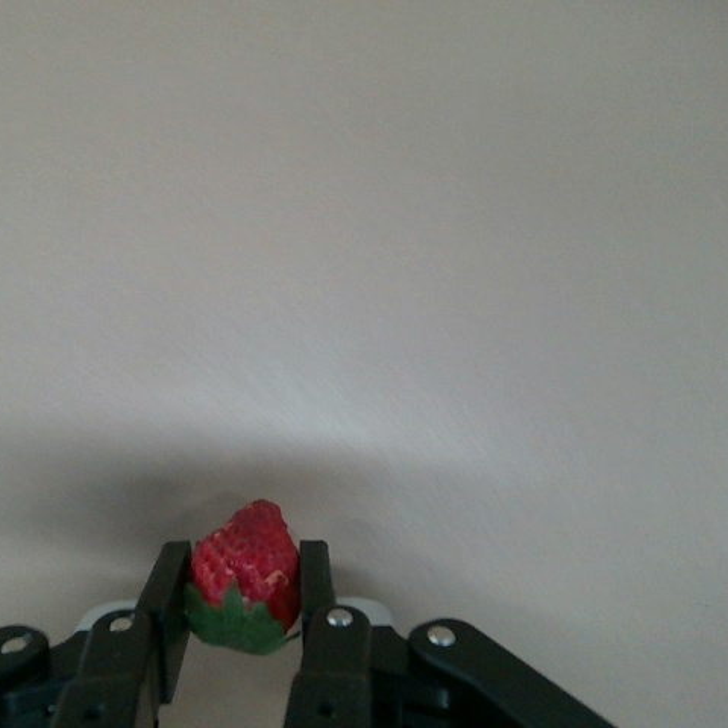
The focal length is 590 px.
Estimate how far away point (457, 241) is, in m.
0.20
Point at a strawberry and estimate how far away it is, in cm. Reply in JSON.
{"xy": [241, 595], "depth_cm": 13.6}
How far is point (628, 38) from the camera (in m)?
0.21
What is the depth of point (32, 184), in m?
0.21
